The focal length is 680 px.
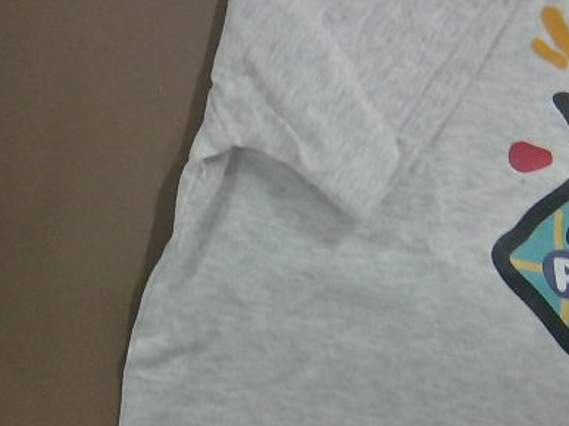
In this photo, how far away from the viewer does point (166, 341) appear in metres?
0.287

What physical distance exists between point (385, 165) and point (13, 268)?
0.171 metres

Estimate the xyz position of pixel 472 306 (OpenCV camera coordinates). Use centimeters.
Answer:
(8.5, 4.2, 31.5)

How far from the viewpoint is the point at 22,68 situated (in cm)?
30.2

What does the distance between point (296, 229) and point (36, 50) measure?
0.141 metres

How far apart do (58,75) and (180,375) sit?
144 millimetres

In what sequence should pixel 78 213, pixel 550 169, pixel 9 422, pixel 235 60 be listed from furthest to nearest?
pixel 550 169 → pixel 235 60 → pixel 78 213 → pixel 9 422

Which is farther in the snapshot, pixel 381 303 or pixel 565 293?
pixel 565 293

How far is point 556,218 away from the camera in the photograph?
33.9 cm

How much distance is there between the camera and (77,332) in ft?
0.935

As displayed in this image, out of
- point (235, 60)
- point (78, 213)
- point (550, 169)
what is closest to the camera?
point (78, 213)

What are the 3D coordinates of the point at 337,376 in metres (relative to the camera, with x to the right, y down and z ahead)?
(0.023, 0.072, 0.297)

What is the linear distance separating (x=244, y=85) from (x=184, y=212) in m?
0.065

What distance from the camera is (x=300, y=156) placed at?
0.310m

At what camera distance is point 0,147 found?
0.293 m

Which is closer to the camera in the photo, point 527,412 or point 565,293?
point 527,412

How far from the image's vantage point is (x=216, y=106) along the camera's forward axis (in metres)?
0.313

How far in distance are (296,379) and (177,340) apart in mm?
55

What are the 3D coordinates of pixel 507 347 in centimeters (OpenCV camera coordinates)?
(10.1, 6.1, 31.5)

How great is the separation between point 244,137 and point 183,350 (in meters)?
0.099

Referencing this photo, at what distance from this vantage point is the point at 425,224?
12.58 inches

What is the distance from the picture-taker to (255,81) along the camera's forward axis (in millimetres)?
320
